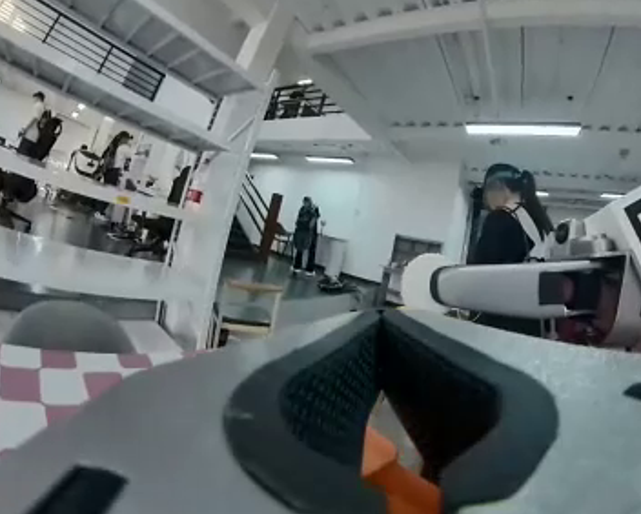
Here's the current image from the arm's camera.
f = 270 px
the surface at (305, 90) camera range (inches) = 202.3
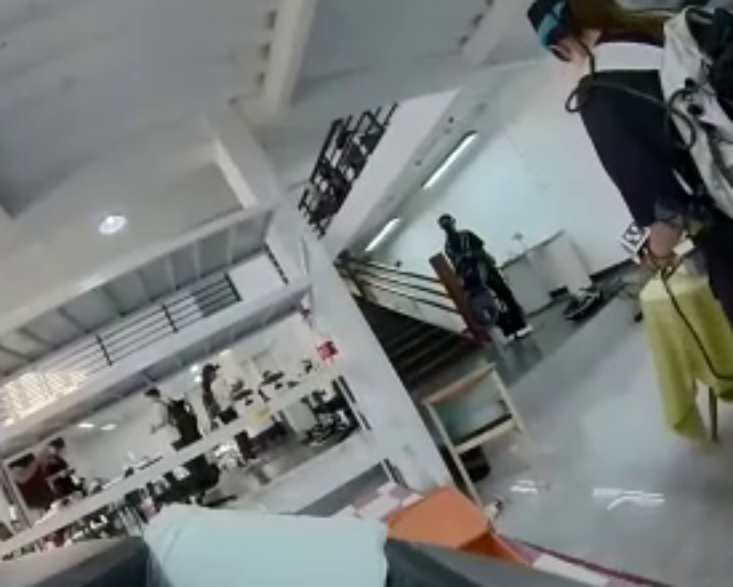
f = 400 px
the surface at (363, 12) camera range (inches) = 99.5
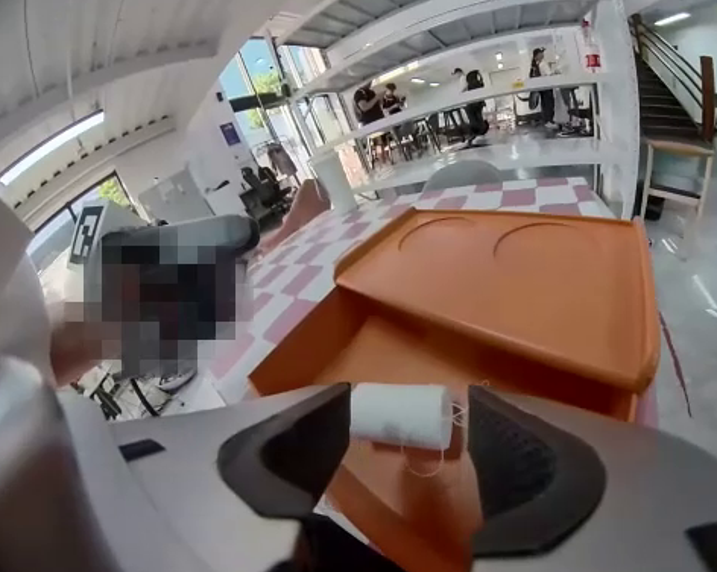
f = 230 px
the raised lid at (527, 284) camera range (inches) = 4.7
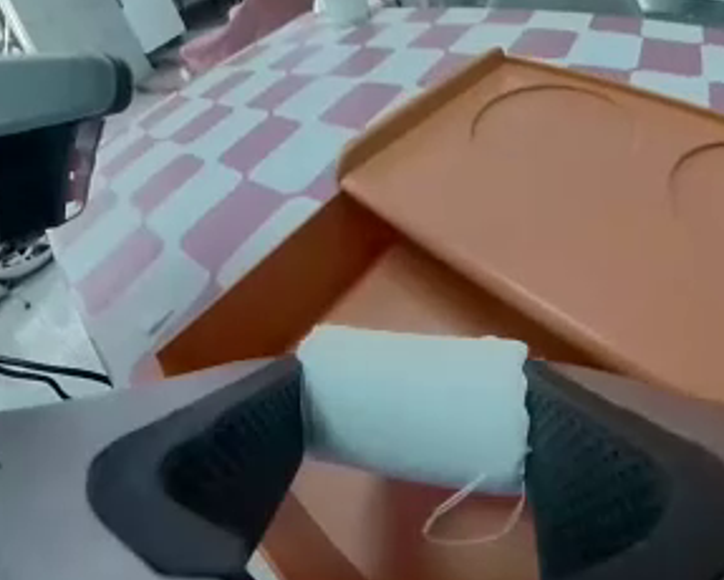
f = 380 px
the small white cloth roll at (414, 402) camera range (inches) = 3.8
